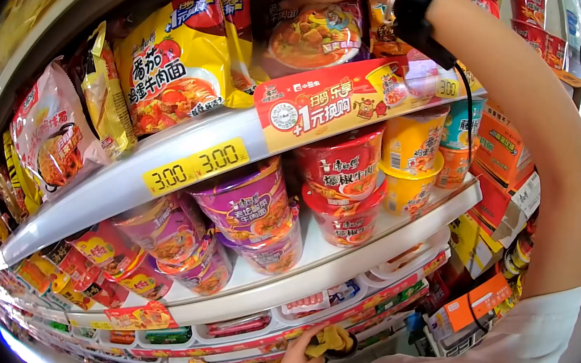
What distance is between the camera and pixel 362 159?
0.821 feet

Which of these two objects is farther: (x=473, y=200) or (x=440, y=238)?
(x=440, y=238)

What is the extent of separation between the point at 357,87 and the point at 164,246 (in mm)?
299

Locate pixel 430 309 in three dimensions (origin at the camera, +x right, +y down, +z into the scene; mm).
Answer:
(848, 808, 998)

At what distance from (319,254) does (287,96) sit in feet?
0.924

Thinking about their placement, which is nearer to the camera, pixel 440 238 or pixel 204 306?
pixel 204 306

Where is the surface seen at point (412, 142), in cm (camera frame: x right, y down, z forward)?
(17.4, -5.5, 28.2)

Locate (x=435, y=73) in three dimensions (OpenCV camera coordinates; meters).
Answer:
(0.167, -0.125, 0.195)

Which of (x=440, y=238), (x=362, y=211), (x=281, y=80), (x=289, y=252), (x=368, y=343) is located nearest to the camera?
(x=281, y=80)

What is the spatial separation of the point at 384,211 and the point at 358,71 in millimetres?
290

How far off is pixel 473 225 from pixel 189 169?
0.967 meters

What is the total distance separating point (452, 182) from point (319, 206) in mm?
309

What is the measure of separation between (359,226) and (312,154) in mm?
140

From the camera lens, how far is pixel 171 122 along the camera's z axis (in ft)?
0.630

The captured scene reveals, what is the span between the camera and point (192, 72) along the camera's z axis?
6.56 inches

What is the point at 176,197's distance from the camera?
0.254m

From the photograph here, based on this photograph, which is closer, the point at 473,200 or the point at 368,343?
the point at 473,200

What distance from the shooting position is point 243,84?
20.9cm

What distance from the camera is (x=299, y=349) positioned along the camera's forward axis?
0.299 m

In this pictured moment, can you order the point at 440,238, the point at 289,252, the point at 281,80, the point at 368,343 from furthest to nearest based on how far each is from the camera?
the point at 368,343, the point at 440,238, the point at 289,252, the point at 281,80

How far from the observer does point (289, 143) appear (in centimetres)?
19.0

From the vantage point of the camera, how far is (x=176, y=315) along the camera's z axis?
0.329 m

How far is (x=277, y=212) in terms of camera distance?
274 millimetres
